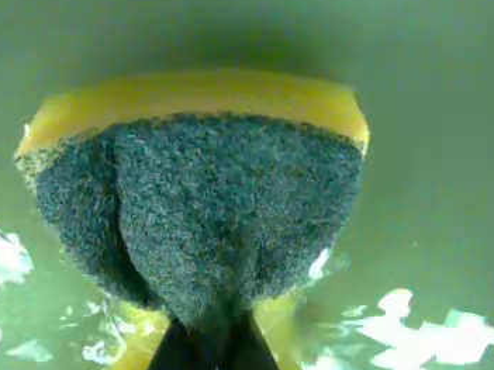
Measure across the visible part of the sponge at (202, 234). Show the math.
True span: about 5.1 cm
Opposite edges: (182, 71), (218, 357)
Apparent span = sqrt((218 - 182)^2 + (357 - 71)^2) = 288 px
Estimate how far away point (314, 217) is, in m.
0.08
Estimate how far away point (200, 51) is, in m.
0.09
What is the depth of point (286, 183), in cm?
7.3
